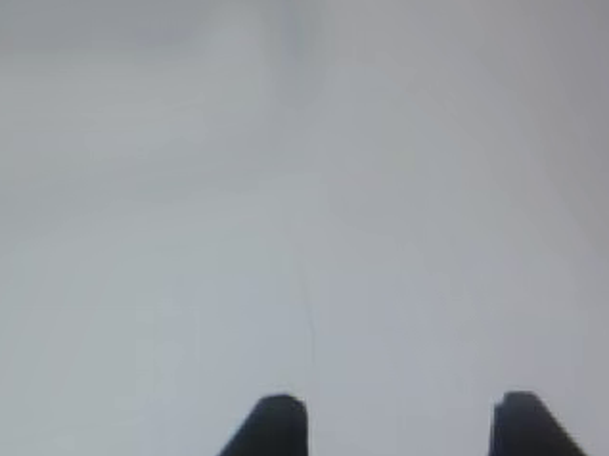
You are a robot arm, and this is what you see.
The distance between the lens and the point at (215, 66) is 338 mm.
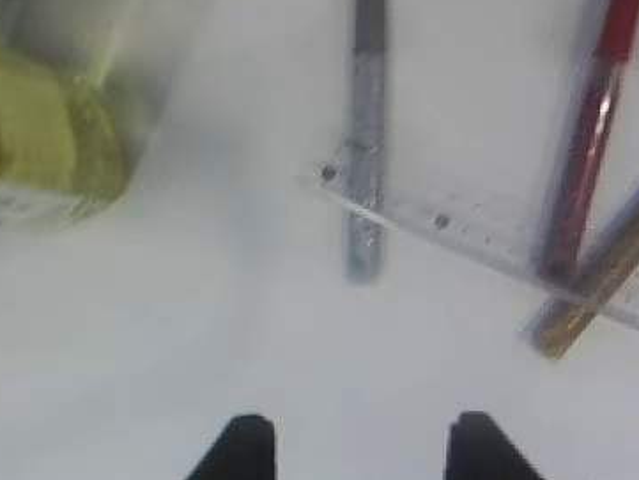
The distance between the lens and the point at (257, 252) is 373 mm.
